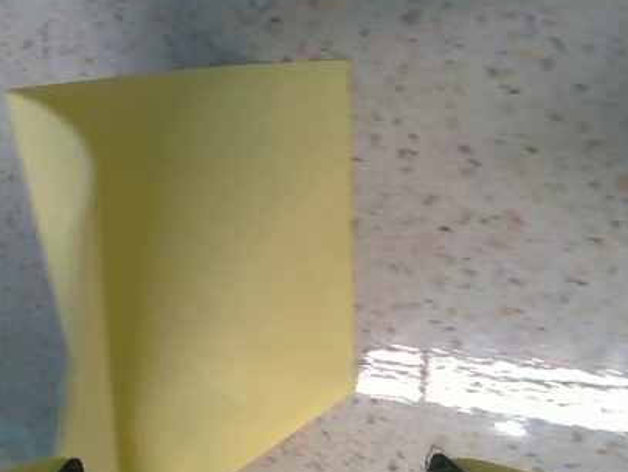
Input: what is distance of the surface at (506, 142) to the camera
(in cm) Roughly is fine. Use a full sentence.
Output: From where the picture was taken, the surface at (506, 142) is about 14 centimeters away.
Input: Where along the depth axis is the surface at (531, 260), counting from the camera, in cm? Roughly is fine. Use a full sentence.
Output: The depth of the surface at (531, 260) is 15 centimeters.
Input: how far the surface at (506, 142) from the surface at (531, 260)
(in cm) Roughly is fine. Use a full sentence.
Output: The distance from the surface at (506, 142) to the surface at (531, 260) is 3 centimeters.
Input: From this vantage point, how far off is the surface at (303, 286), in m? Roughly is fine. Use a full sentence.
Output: From where the picture was taken, the surface at (303, 286) is about 0.16 meters away.
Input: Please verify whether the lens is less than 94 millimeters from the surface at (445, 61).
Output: No.
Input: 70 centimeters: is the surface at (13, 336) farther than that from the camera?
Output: No.
